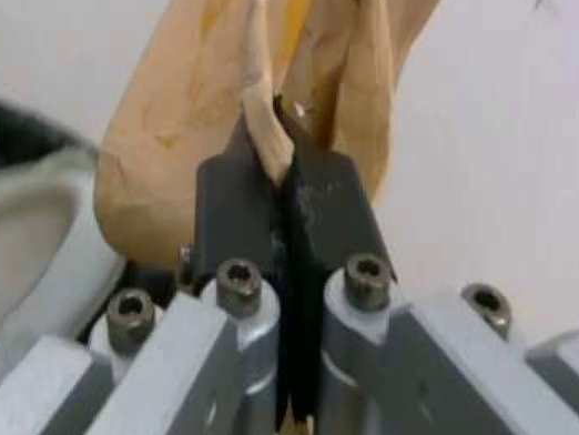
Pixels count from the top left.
(1) the camera and the spot at pixel 546,225 more than 0.3 meters apart?
(A) Yes
(B) No
Solution: (A) Yes
(2) Give me the depth of the spot at pixel 484,152.
(A) 0.590 meters
(B) 0.329 meters
Solution: (A) 0.590 meters
(3) What's the extra depth of the spot at pixel 499,253 beyond the spot at pixel 263,281?
(A) 1.049 meters
(B) 0.497 meters
(C) 0.236 meters
Solution: (B) 0.497 meters
(4) Estimate the camera's range to the spot at pixel 555,312.
(A) 0.583 meters
(B) 1.787 meters
(C) 3.130 meters
(D) 1.021 meters
Solution: (A) 0.583 meters
(5) From this vantage point, how far off is the spot at pixel 311,302?
(A) 0.255 meters
(B) 0.160 meters
(C) 0.101 meters
Solution: (C) 0.101 meters
(6) What distance separates the spot at pixel 432,403 from the camera?
(A) 0.081 meters
(B) 0.128 meters
Solution: (A) 0.081 meters
